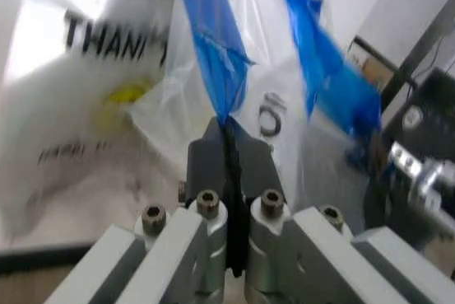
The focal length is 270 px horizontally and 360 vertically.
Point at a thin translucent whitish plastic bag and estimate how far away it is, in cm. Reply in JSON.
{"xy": [89, 49], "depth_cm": 30.1}
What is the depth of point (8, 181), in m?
0.319
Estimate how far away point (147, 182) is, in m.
0.481
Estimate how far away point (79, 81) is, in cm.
31.3
